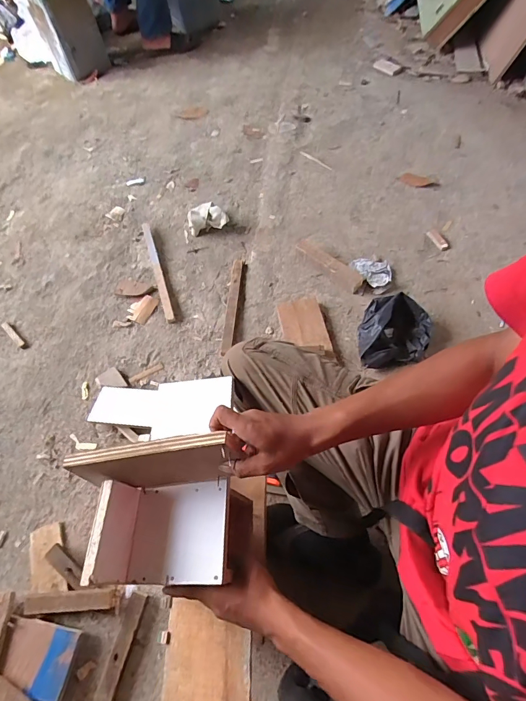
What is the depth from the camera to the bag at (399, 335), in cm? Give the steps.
Edges: (392, 294), (392, 368)
Real size parallel to the image plane ≈ 19.7 cm
Size in the image = 368 - 294 = 74 px
Focal length ≈ 380 px
Distance = focal length × real size / size in the image = 380 × 19.7 / 74 = 101.2 cm
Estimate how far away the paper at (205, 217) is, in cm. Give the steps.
Edges: (188, 229), (229, 217)
Real size parallel to the image plane ≈ 14.5 cm
Size in the image = √((229 - 188)² + (229 - 217)²) = 43 px
Distance = focal length × real size / size in the image = 380 × 14.5 / 43 = 128.1 cm
